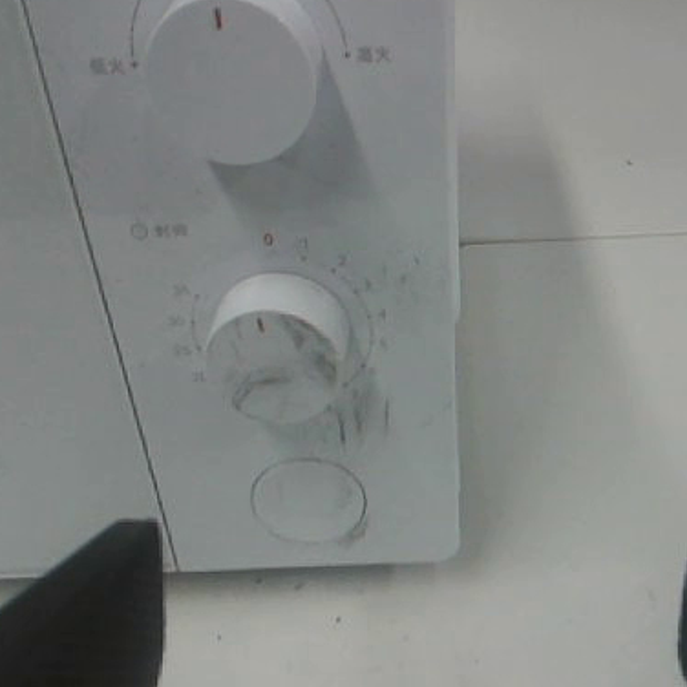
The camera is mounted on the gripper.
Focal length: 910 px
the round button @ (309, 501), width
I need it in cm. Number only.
3.5
